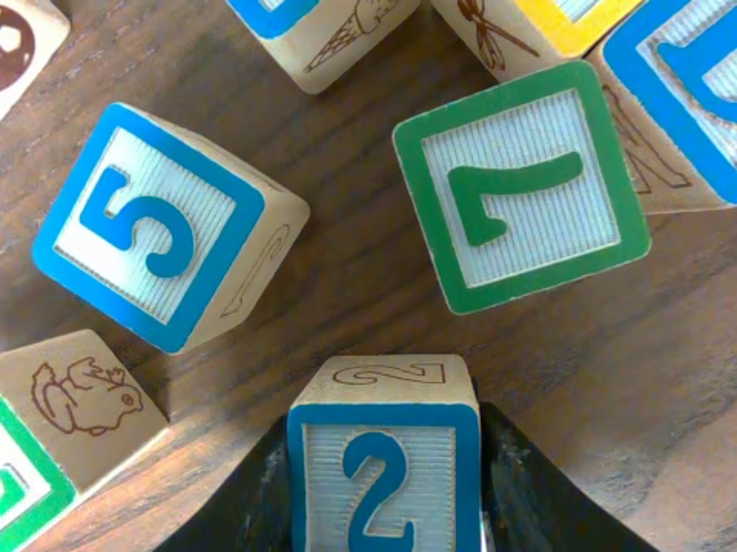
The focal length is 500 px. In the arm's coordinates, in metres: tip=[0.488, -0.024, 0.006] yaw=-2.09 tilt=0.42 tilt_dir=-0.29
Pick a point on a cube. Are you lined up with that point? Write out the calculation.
Cube: at (383, 431)
Going straight down, the gripper lands at: (374, 455)
Gap right in the image ≈ 0.004 m
Gap up in the image ≈ 0.011 m
Image right, in the arm's axes = (cos(yaw), sin(yaw)) = (cos(-2.09), sin(-2.09)) = (-0.496, -0.868)
Image up, in the arm's axes = (-sin(yaw), cos(yaw)) = (0.868, -0.496)
Move = gap right · image right + gap up · image up = 0.004 · (-0.496, -0.868) + 0.011 · (0.868, -0.496) = (0.008, -0.009) m
Target = tip + move = (0.488, -0.024) + (0.008, -0.009) = (0.496, -0.033) m
Distance to move = √(0.008² + (-0.009)²) = 0.012 m
Lined up (within 0.02 m)? 0.012 < 0.02, so yes
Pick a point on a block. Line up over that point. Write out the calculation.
Block: at (532, 221)
Going straight down, the gripper lands at: (374, 455)
Gap right in the image ≈ 0.025 m
Gap up in the image ≈ 0.043 m
Image right, in the arm's axes = (cos(yaw), sin(yaw)) = (cos(-2.09), sin(-2.09)) = (-0.496, -0.868)
Image up, in the arm's axes = (-sin(yaw), cos(yaw)) = (0.868, -0.496)
Move = gap right · image right + gap up · image up = 0.025 · (-0.496, -0.868) + 0.043 · (0.868, -0.496) = (0.025, -0.043) m
Target = tip + move = (0.488, -0.024) + (0.025, -0.043) = (0.513, -0.067) m
Distance to move = √(0.025² + (-0.043)²) = 0.050 m
Lined up to begin with (within 0.02 m)? 0.050 ≥ 0.02, so no
